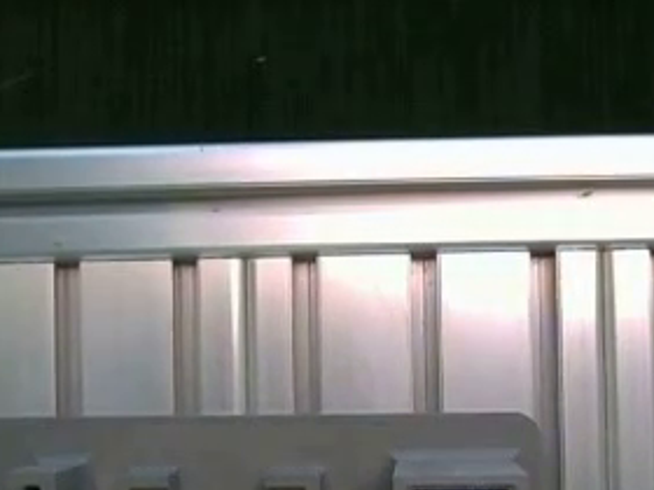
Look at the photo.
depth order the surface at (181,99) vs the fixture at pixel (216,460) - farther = the surface at (181,99)
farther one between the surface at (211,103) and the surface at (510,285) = the surface at (211,103)
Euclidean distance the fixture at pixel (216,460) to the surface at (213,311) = 1.9 inches
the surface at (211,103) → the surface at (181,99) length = 1.4 inches
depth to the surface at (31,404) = 12.3 inches
